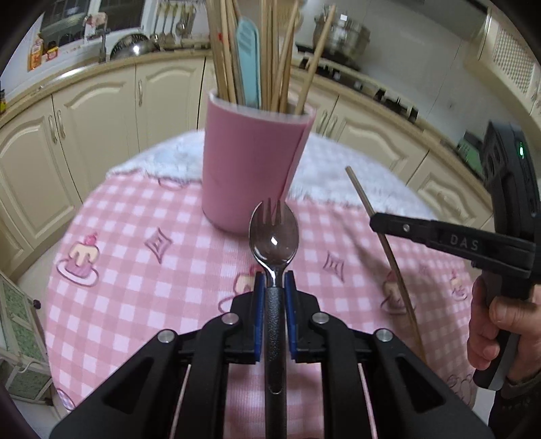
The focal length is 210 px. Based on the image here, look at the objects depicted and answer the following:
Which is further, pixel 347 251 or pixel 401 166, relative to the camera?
pixel 401 166

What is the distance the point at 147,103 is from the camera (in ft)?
2.592

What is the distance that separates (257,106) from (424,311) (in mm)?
270

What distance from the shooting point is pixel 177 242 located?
164 millimetres

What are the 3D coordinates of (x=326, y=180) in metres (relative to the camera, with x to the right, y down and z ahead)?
(0.074, -0.062, 0.275)

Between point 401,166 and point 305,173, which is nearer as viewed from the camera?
point 305,173

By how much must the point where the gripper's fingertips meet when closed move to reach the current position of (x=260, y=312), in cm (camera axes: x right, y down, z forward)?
(-0.5, 0.4, -4.3)

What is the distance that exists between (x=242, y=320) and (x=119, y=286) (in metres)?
0.113

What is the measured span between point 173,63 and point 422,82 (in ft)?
4.564

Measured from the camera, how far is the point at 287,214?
153 millimetres

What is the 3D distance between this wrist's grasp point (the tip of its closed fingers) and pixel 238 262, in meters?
0.046

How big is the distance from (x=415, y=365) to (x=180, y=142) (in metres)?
0.327

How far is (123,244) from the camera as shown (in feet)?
0.477

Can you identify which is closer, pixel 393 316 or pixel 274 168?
pixel 274 168

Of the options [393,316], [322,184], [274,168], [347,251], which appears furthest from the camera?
[322,184]

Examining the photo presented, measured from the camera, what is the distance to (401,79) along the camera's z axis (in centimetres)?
83.3

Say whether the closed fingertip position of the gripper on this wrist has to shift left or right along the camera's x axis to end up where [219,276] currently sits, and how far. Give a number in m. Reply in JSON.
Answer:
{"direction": "left", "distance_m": 0.041}

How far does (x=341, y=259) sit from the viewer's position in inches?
7.69

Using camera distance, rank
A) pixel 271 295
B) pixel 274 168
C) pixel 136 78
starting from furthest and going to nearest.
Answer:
pixel 136 78 → pixel 274 168 → pixel 271 295

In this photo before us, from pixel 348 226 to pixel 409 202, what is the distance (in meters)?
0.184

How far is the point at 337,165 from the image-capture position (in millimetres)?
316

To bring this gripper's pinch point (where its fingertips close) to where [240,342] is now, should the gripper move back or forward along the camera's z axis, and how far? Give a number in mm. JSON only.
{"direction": "back", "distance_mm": 61}

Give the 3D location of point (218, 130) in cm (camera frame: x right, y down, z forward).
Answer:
(-3.5, -6.2, 12.3)

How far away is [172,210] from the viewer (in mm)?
183

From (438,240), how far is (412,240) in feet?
0.089

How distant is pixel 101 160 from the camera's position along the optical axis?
0.752m

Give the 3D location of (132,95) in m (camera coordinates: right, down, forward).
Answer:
(-0.672, -0.626, 0.683)
